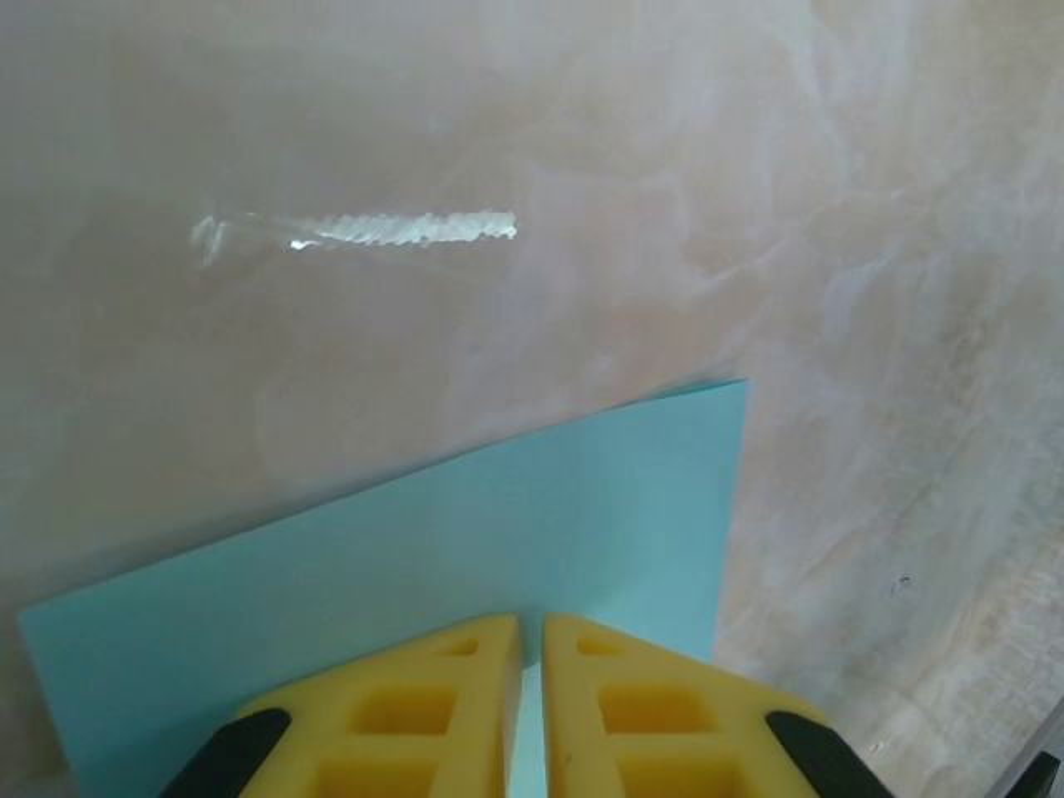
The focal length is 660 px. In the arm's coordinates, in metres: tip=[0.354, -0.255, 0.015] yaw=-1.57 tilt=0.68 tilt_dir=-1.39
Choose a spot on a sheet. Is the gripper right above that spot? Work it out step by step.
Sheet: pixel (497, 534)
Going straight down, the gripper lands at: (525, 641)
Offset right in the picture ≈ -0.005 m
Offset up in the picture ≈ 0.019 m
Picture right, in the arm's axes = (cos(yaw), sin(yaw)) = (cos(-1.57), sin(-1.57)) = (0.001, -1.000)
Picture up, in the arm's axes = (-sin(yaw), cos(yaw)) = (1.000, 0.001)
Move = offset right × picture right + offset up × picture up = -0.005 × (0.001, -1.000) + 0.019 × (1.000, 0.001) = (0.019, 0.005) m
Goal = tip + move = (0.354, -0.255) + (0.019, 0.005) = (0.373, -0.250) m
Distance to move = √(0.019² + 0.005²) = 0.01965 m
Lined up (within 0.02 m)? 0.01965 < 0.02, so yes
